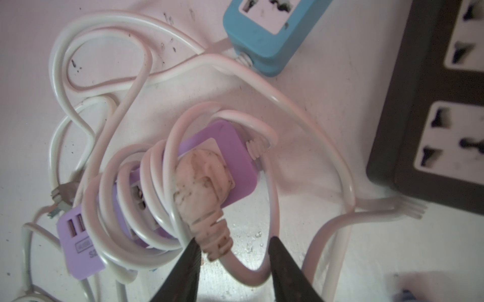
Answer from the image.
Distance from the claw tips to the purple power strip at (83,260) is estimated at 125 mm.
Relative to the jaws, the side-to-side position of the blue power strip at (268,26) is 21 mm right.
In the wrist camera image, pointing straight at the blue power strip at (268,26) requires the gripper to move up.
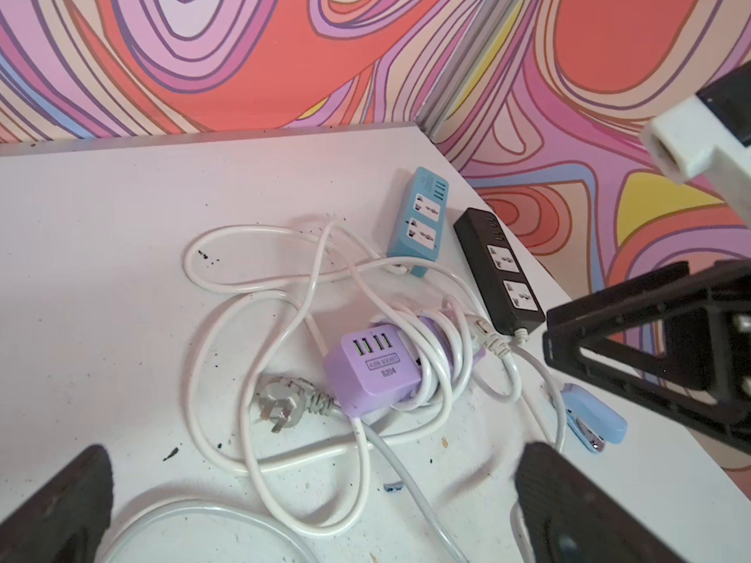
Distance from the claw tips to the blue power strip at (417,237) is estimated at 415 mm.
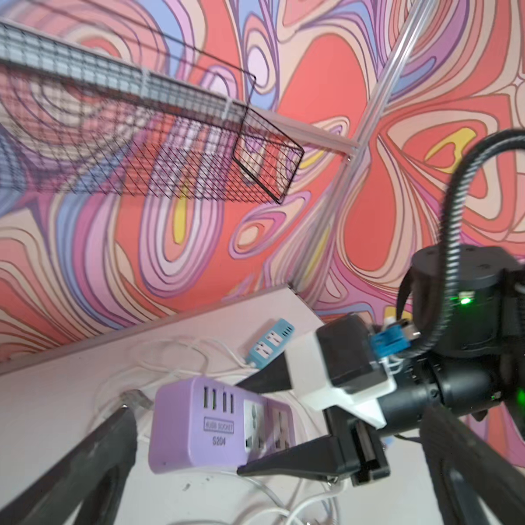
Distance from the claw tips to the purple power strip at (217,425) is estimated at 115 mm.
